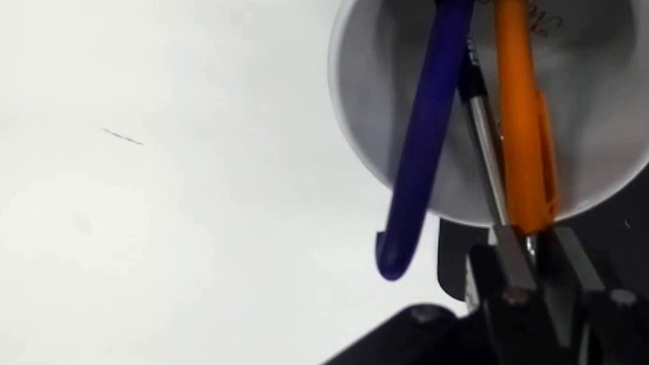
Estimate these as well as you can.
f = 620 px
what depth is the orange pen at pixel (516,76) at
In metres, please. Just the number.
0.175
closer to camera: the spot at pixel (431,245) or the black pen at pixel (472,80)?
black pen at pixel (472,80)
Using depth, how far is the orange pen at pixel (516,76) from the dark blue-purple pen at pixel (433,98) (metres)? Just the number.
0.026
Distance from camera: which is greater, the spot at pixel (246,276) or the spot at pixel (425,344)?
spot at pixel (246,276)
Work out how much farther the spot at pixel (51,338) lies from the camera than the dark blue-purple pen at pixel (433,98) does. In metres, please. Just the number.
0.287
Between the spot at pixel (318,201) and the spot at pixel (367,111), which is at greater depth?
spot at pixel (318,201)
I'd like the distance from the camera to the spot at pixel (383,24). In metres, please. Just the number.
0.191
